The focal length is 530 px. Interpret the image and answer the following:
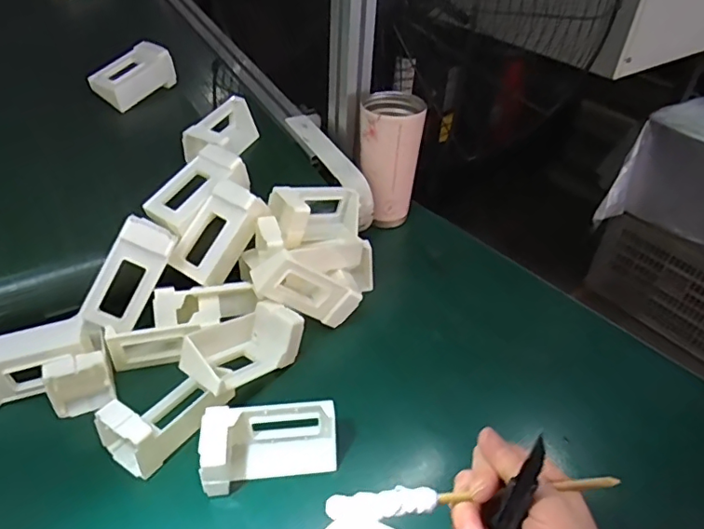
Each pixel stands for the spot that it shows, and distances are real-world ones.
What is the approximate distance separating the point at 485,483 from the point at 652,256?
1496 mm

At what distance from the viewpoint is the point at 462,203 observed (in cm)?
268.1

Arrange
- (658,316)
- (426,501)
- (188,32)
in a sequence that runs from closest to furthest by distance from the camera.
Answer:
(426,501)
(188,32)
(658,316)

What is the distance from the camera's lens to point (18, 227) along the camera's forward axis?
538 mm

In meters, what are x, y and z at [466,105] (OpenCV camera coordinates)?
(0.460, -0.640, 2.150)

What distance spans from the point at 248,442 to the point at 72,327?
19.7cm

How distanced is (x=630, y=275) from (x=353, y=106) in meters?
1.307

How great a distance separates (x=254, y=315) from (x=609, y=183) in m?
1.367

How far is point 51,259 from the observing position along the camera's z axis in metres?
0.519

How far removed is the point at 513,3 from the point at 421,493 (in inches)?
27.87

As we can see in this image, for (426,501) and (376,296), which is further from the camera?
(376,296)

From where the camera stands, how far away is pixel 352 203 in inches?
24.81

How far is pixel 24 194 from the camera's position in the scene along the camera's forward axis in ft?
1.889

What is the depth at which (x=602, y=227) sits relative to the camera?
1.644 metres

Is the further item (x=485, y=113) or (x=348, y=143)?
(x=485, y=113)

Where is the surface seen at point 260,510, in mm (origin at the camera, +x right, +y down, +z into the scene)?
(-73, 195, 423)

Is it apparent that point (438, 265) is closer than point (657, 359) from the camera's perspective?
No

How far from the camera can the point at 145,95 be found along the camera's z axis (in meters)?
0.737

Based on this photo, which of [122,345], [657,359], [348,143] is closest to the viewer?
[122,345]

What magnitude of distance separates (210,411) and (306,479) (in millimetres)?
98

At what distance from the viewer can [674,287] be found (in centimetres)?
155.4

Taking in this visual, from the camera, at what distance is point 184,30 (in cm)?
91.9

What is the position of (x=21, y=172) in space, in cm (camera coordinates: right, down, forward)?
(-37.6, -10.4, 60.7)
